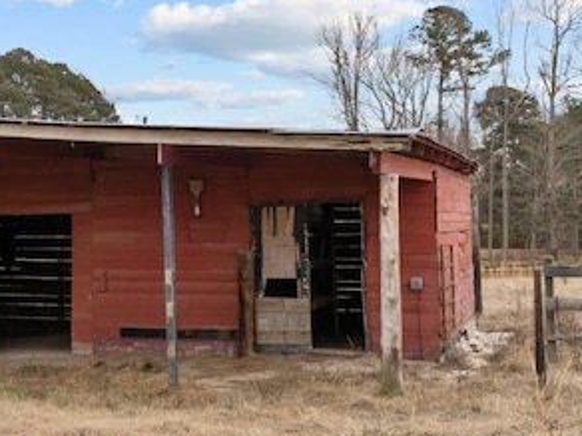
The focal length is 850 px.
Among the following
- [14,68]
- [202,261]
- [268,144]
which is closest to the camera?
[268,144]

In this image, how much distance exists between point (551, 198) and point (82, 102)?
22687 mm

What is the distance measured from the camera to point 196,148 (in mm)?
8716

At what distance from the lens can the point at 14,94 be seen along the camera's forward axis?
126 feet

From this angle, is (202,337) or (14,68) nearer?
(202,337)

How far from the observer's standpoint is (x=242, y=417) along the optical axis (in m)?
6.77

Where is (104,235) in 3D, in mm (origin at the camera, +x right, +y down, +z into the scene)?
(-2271, 224, 10180)

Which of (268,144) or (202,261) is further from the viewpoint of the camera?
(202,261)

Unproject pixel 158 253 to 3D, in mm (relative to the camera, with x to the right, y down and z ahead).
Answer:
(-1584, 431, 10051)

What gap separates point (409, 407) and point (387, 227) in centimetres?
162

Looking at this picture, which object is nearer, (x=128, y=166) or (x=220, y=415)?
(x=220, y=415)

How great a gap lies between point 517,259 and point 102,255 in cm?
2971

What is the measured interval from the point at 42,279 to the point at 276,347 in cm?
516

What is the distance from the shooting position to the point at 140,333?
33.1 ft

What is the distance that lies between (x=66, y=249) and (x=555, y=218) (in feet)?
85.6

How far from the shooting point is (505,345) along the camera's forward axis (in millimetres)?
11586

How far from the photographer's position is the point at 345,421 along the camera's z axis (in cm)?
659

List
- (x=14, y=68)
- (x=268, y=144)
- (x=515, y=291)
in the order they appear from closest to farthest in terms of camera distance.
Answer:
(x=268, y=144) < (x=515, y=291) < (x=14, y=68)

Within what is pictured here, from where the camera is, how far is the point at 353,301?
44.6 ft

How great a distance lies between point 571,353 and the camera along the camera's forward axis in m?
9.84

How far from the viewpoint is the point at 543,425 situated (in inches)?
228

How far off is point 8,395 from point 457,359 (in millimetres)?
5044

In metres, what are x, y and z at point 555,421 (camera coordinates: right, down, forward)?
(1.79, 1.40, 6.24)
